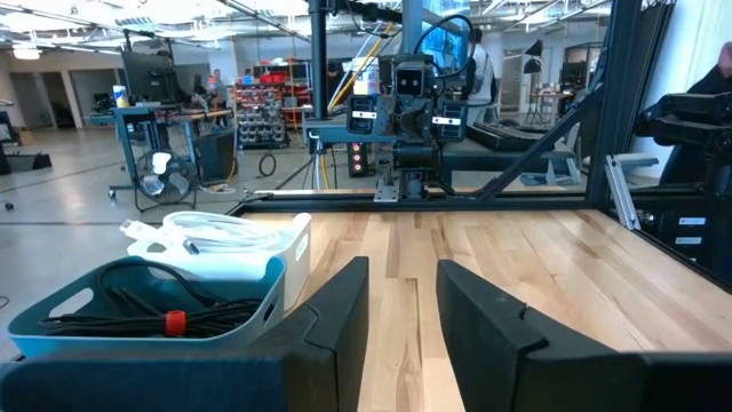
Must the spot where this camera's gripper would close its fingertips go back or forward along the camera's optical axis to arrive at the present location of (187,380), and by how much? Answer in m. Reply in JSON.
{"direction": "back", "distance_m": 0.074}

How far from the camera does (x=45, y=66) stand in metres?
4.322

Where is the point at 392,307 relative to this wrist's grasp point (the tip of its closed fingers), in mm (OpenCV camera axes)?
(15, 85, 284)

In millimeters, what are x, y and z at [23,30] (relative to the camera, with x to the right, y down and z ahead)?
(-3832, -1982, 4078)

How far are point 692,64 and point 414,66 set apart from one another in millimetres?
3535

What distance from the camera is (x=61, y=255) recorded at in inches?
90.95

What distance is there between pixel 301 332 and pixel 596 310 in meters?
0.412

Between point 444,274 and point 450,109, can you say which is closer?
point 444,274

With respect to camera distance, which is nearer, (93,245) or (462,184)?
(462,184)

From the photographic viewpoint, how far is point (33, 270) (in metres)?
2.160

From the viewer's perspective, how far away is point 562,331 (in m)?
0.064

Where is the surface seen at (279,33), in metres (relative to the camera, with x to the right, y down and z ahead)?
(-1.035, -2.030, 4.265)

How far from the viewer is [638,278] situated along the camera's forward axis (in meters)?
0.436

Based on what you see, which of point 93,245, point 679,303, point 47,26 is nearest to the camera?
point 679,303

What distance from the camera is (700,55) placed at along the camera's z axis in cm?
281.3

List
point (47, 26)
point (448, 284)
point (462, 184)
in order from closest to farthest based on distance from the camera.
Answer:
1. point (448, 284)
2. point (462, 184)
3. point (47, 26)

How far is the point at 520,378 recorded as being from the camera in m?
0.058

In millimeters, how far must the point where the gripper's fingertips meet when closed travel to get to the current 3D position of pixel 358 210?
546

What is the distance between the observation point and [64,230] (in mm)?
2666

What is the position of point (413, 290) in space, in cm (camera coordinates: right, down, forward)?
(5.1, 9.2, 42.4)

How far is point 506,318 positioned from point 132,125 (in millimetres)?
3915

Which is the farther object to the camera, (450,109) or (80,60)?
(80,60)

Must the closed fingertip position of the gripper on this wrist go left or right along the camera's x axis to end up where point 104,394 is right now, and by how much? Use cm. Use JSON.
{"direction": "left", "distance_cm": 3.6}

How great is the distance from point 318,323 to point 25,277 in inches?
111.81

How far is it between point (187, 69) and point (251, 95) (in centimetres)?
81.6

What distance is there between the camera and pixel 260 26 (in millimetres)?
4221

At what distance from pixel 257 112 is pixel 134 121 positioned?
1376 millimetres
